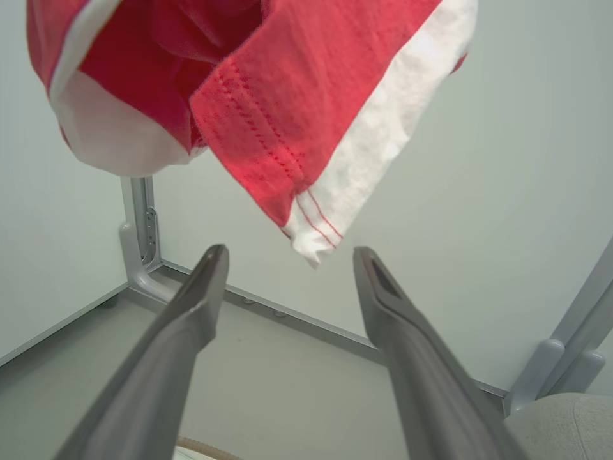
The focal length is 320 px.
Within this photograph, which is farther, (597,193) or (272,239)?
(272,239)

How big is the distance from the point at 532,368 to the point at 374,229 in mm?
426

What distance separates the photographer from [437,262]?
64.8cm

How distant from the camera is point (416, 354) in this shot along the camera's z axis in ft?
0.227

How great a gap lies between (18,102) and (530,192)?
882mm

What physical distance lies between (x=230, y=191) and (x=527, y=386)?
778 millimetres

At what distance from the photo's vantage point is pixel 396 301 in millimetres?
83

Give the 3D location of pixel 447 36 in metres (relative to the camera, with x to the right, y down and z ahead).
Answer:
(0.062, -0.085, 0.146)

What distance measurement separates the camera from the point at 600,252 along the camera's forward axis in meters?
0.545

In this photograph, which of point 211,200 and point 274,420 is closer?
point 274,420

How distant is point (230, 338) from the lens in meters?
0.813

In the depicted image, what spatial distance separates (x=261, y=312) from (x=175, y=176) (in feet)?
1.512

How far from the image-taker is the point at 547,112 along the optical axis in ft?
1.679

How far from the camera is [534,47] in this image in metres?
0.487

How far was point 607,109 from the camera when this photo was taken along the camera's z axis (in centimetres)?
48.4

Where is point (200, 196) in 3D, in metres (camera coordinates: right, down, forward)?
(-0.277, -0.089, 0.808)

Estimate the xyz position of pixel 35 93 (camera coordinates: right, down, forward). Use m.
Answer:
(-0.473, -0.241, 0.510)

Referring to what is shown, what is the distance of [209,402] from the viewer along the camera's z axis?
62.9cm

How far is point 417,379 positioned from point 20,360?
3.029 ft

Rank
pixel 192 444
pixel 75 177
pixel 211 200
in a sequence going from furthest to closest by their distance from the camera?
1. pixel 211 200
2. pixel 75 177
3. pixel 192 444

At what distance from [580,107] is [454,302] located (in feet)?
1.272

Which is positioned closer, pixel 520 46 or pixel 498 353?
pixel 520 46

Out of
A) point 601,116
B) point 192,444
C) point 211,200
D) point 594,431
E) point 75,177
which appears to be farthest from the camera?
point 211,200
